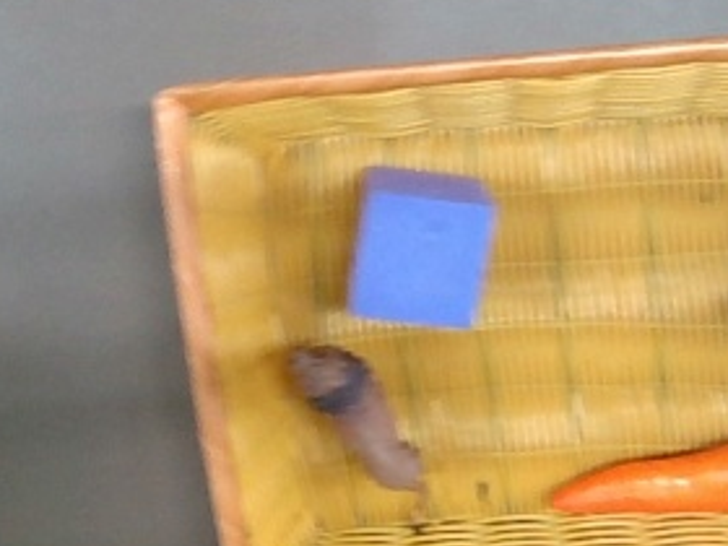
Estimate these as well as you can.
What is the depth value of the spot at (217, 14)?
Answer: 52cm
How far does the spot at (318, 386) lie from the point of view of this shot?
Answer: 47cm
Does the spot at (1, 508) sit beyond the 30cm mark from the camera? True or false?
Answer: True
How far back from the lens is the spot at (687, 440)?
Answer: 54cm
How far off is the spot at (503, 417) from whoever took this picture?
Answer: 55cm
